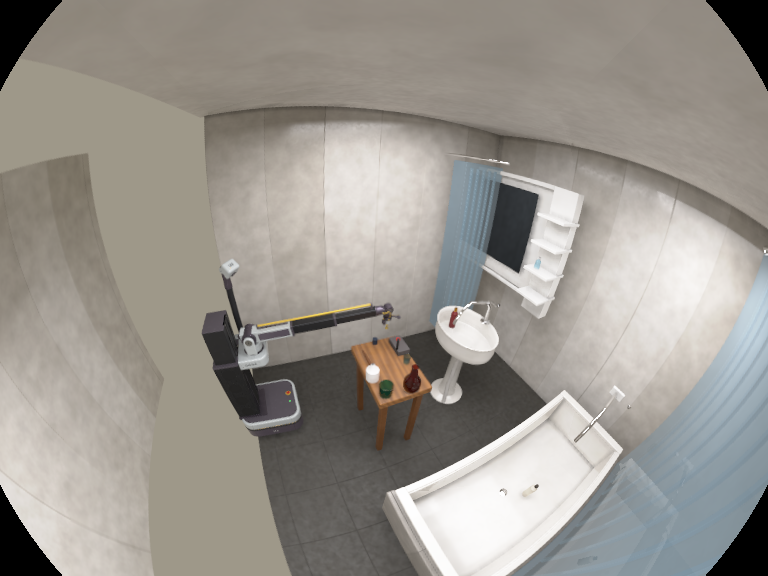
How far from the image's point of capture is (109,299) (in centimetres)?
144.3

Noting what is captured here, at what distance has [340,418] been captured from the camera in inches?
89.99

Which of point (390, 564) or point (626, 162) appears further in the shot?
point (626, 162)

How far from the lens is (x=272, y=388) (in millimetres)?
2222

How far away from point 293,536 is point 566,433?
2.528 meters

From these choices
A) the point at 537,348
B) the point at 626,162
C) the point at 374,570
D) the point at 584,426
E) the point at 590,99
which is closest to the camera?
the point at 590,99

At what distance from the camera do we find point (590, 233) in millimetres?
1784

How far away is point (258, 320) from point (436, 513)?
236.2 cm

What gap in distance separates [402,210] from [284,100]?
59.69 inches

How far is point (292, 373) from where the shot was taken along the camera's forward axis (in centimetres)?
272.2

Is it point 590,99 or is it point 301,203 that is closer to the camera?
point 590,99

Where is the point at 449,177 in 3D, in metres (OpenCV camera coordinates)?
(0.691, -1.165, 2.517)

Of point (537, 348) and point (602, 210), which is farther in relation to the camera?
point (537, 348)

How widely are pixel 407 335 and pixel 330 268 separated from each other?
1504mm

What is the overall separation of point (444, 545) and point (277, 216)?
112.33 inches

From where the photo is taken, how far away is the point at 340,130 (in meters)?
1.886

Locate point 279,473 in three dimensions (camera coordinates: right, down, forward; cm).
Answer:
(-88.9, 157.8, 169.5)

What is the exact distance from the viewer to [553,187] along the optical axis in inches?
68.46

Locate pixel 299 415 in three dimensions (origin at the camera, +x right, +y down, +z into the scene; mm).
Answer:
(-759, 1145, 2060)

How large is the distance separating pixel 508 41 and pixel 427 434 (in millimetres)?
2705

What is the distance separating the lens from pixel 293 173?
1.921 m

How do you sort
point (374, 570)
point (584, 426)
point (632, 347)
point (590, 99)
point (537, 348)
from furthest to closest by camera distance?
point (537, 348) > point (584, 426) > point (632, 347) > point (374, 570) > point (590, 99)

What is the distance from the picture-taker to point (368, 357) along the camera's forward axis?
1.908 meters
